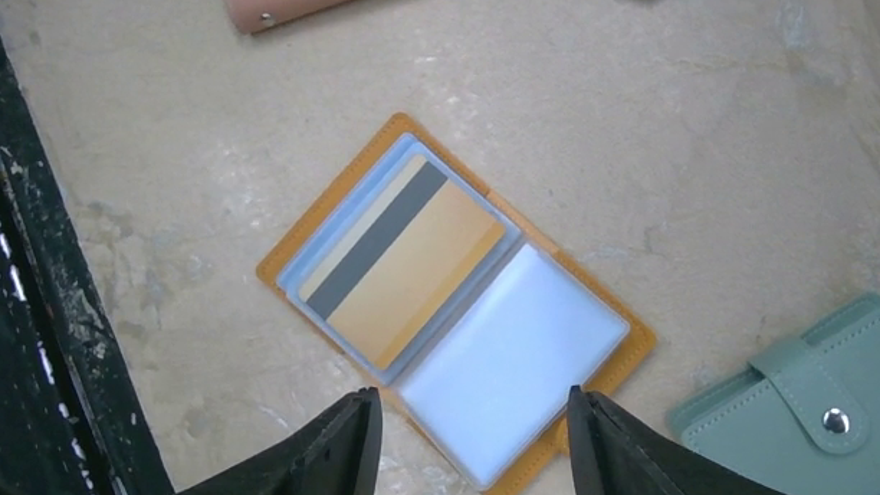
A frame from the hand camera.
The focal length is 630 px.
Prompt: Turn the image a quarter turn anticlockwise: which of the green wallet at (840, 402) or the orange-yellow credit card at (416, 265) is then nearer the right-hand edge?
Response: The green wallet

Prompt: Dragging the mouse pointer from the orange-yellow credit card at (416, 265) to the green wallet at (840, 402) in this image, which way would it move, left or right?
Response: Right

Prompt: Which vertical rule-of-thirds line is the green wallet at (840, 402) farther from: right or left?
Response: Left

